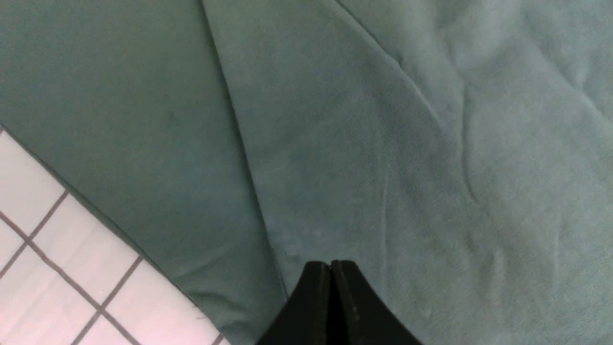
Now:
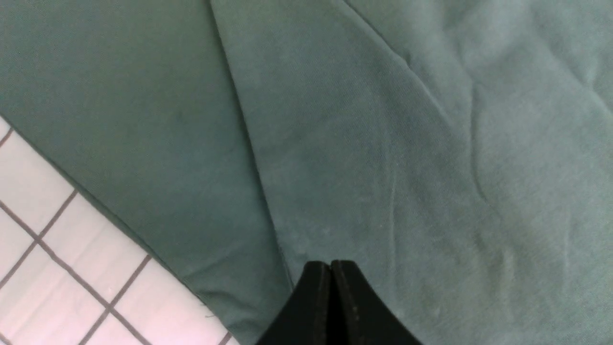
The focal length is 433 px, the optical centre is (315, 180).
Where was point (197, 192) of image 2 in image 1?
[189, 193]
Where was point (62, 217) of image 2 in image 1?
[53, 218]
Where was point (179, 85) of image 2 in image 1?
[170, 85]
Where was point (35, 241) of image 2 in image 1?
[26, 243]
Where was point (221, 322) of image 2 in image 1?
[213, 323]
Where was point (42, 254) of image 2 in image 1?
[32, 255]
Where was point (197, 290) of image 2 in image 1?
[189, 292]
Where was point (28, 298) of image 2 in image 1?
[18, 300]
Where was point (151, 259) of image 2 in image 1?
[142, 261]
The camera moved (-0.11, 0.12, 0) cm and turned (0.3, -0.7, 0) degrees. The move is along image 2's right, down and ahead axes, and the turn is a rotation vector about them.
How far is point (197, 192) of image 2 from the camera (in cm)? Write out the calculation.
In image 1: (189, 193)
Lens distortion: small
With the camera's turn undone = (189, 193) rotated by (-0.3, 0.7, 0) degrees = (195, 195)
Parallax in y = 195 - 192 = 3 px, too small to triangulate
Estimated depth ≈ 18.8 cm
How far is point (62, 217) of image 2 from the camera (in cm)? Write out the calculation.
In image 1: (53, 218)
Lens distortion: small
With the camera's turn undone = (53, 218) rotated by (-0.3, 0.7, 0) degrees = (60, 220)
Parallax in y = 220 - 217 = 3 px, too small to triangulate
Estimated depth ≈ 19.5 cm
